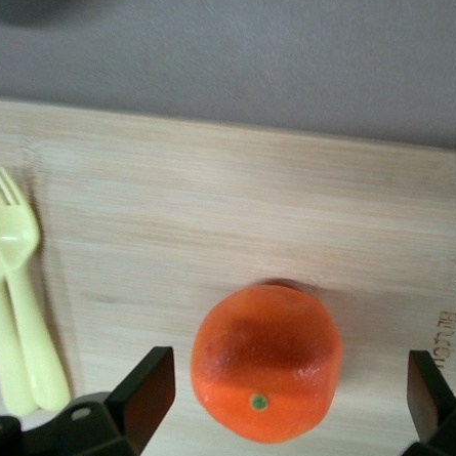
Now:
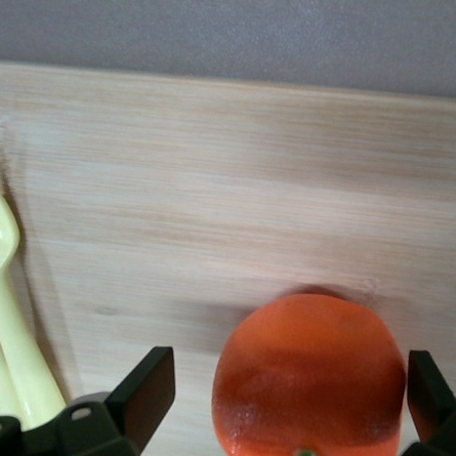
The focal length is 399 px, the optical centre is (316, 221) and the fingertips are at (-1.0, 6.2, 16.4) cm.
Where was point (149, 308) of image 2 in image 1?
[141, 297]
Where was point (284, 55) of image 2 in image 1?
[252, 104]
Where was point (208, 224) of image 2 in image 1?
[191, 230]
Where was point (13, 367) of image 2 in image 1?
[25, 346]
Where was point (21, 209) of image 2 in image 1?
[42, 215]
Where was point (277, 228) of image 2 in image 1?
[244, 234]
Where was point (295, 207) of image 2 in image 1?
[258, 218]
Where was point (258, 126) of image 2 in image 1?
[231, 157]
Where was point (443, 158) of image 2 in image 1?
[367, 184]
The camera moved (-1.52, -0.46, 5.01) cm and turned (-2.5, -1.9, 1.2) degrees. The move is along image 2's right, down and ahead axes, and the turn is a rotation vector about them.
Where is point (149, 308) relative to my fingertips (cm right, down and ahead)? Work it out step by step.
In image 1: (141, 297)
Lens distortion: small
With the camera's turn undone = (141, 297) rotated by (2.5, 1.9, -1.2) degrees = (159, 282)
Shift in y = 282 - 308 = -26 px
Pixels from centre = 282 - 221 = 61 px
Depth = (focal length · move down - pixels from centre · move ahead) / shift = (399 · (-0.46) - 61 · 5.01) / (-26) = (-183.54 - 305.61) / (-26) = -489.15 / (-26) = 18.8 cm
Right of the camera ≈ -8.0 cm
Down from the camera ≈ 4.2 cm
From the fingertips = (right, down, depth) - fingertips = (-8.0, 4.2, 18.8) - (-1.0, 6.2, 16.4) = (-7.0, -2.0, 2.4) cm
Is that point where the fingertips would close? no
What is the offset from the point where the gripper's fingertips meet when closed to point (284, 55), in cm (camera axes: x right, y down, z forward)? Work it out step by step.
In image 1: (252, 104)
Lens distortion: small
With the camera's turn undone = (252, 104) rotated by (2.5, 1.9, -1.2) degrees = (262, 87)
Shift in y = 87 - 55 = 32 px
Pixels from centre = 87 - 221 = -134 px
Depth = (focal length · move down - pixels from centre · move ahead) / shift = (399 · (-0.46) - (-134) · 5.01) / 32 = (-183.54 - (-671.34)) / 32 = 487.8 / 32 = 15.2 cm
Right of the camera = (x - centre x) · depth / focal length = (284 - 316) · 15.2 / 399 = -1.2 cm
Down from the camera = (y - centre y) · depth / focal length = (55 - 221) · 15.2 / 399 = -6.3 cm
From the fingertips = (right, down, depth) - fingertips = (-1.2, -6.3, 15.2) - (-1.0, 6.2, 16.4) = (-0.2, -12.5, -1.2) cm
Is that point where the fingertips would close? no
